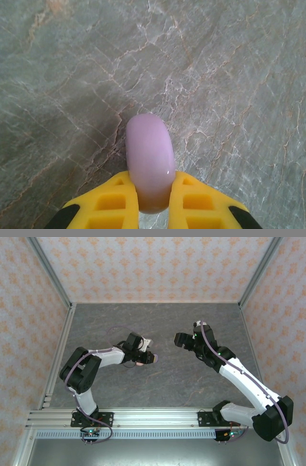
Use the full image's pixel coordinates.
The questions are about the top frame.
Input: From the camera, how far is the grey veined worktop at (229,71)?
Output: 182 mm.
Input: For a two-finger grasp, how wide is the disc-shaped charging case at (149,152)?
Output: 20 mm.
Input: If you stretched a string from the disc-shaped charging case at (149,152) straight to the grey veined worktop at (229,71), how long would it be?
Output: 144 mm.
Input: Can u tell how long the disc-shaped charging case at (149,152) is
Output: 45 mm.
